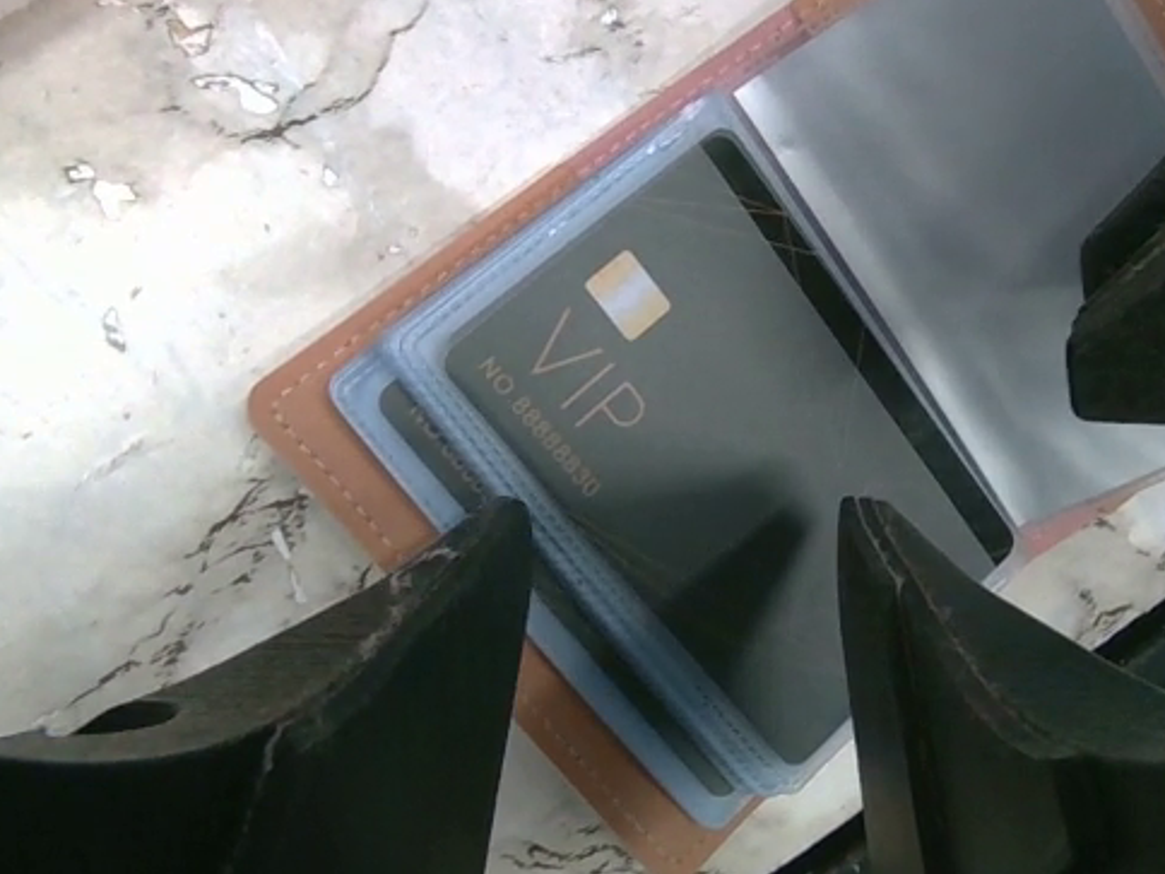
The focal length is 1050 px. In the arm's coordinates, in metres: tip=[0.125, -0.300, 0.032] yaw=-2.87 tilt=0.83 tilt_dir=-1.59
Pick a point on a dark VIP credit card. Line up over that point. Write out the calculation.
Dark VIP credit card: pixel (675, 376)
Spot straight below the gripper: (665, 504)
Offset right in the image ≈ 0.002 m
Offset up in the image ≈ 0.020 m
Image right, in the arm's axes = (cos(yaw), sin(yaw)) = (cos(-2.87), sin(-2.87)) = (-0.963, -0.268)
Image up, in the arm's axes = (-sin(yaw), cos(yaw)) = (0.268, -0.963)
Move = offset right × image right + offset up × image up = 0.002 × (-0.963, -0.268) + 0.020 × (0.268, -0.963) = (0.003, -0.020) m
New position = tip + move = (0.125, -0.300) + (0.003, -0.020) = (0.128, -0.320) m
Distance to move = √(0.003² + (-0.020)²) = 0.02022 m
Already lined up (within 0.02 m)? 0.02022 ≥ 0.02, so no
